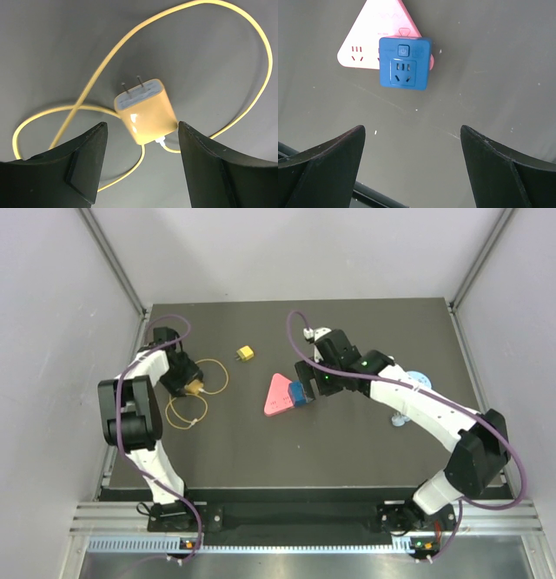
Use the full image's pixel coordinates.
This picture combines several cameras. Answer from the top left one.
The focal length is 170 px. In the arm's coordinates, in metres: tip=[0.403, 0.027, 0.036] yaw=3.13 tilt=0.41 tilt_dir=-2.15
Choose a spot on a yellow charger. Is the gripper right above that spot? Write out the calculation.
Yellow charger: pixel (145, 115)
Spot straight below the gripper: (142, 126)
Gap right in the picture ≈ 0.002 m
Gap up in the picture ≈ 0.017 m
Picture right, in the arm's axes = (cos(yaw), sin(yaw)) = (cos(3.13), sin(3.13)) = (-1.000, 0.012)
Picture up, in the arm's axes = (-sin(yaw), cos(yaw)) = (-0.012, -1.000)
Move = gap right · picture right + gap up · picture up = 0.002 · (-1.000, 0.012) + 0.017 · (-0.012, -1.000) = (-0.002, -0.017) m
Target = tip + move = (0.403, 0.027) + (-0.002, -0.017) = (0.401, 0.010) m
Distance to move = √((-0.002)² + (-0.017)²) = 0.017 m
Lined up (within 0.02 m)? 0.017 < 0.02, so yes
